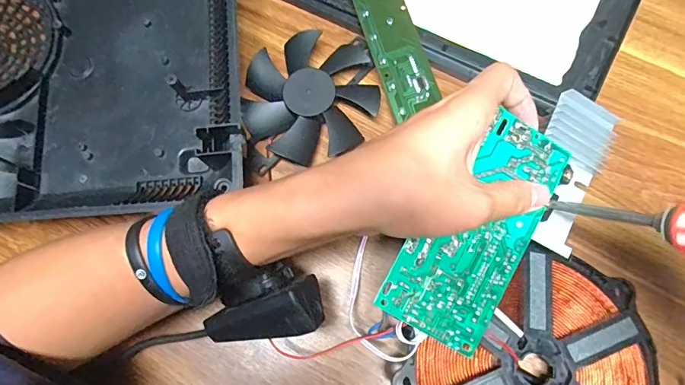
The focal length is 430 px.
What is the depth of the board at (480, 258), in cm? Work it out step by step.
Edges: (528, 126), (421, 332)
True span ≈ 14.8 cm
Span in pixels = √((528 - 421)² + (332 - 126)²) = 232 px
Depth = focal length × true span / span in pixels = 430 × 14.8 / 232 = 27.4 cm
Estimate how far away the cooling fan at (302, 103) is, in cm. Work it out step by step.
Edges: (309, 29), (309, 166)
True span ≈ 10.7 cm
Span in pixels = 166 - 29 = 137 px
Depth = focal length × true span / span in pixels = 430 × 10.7 / 137 = 33.6 cm
